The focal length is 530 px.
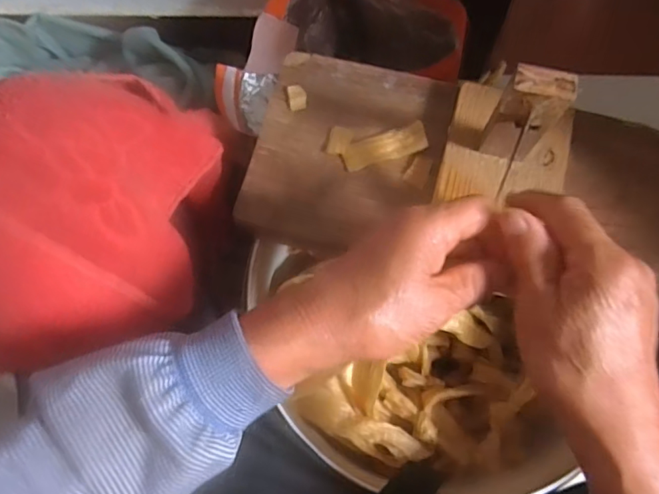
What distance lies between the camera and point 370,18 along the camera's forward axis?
64.0 centimetres

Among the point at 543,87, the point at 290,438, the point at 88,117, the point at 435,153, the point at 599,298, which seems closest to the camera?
the point at 599,298

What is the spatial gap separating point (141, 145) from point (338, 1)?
0.440 meters

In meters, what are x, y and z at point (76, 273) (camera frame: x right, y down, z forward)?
(-0.142, 0.015, 0.306)

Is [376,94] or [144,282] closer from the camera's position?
[144,282]

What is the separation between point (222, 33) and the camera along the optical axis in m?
0.731

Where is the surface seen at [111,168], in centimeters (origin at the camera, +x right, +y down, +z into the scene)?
(-12.9, -4.7, 32.4)

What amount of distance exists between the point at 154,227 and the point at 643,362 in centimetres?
28.1

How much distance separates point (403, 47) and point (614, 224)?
1.168ft

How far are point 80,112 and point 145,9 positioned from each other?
0.462 m

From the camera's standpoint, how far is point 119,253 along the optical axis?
318 mm

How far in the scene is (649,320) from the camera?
0.254 meters

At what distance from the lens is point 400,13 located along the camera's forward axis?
0.600 m

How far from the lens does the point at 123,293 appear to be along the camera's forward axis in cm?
31.8

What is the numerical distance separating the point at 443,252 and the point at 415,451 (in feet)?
0.750

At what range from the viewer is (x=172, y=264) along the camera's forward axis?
33.9 centimetres

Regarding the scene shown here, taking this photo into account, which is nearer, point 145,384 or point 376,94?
point 145,384

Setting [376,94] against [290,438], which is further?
[376,94]

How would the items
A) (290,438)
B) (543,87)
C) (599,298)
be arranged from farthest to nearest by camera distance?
1. (290,438)
2. (543,87)
3. (599,298)

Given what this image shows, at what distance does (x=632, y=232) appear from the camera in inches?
15.27

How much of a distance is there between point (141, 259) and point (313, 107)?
18.8 cm

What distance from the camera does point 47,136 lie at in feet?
1.010

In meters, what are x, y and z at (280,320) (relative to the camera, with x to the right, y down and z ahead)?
(-0.024, 0.036, 0.261)
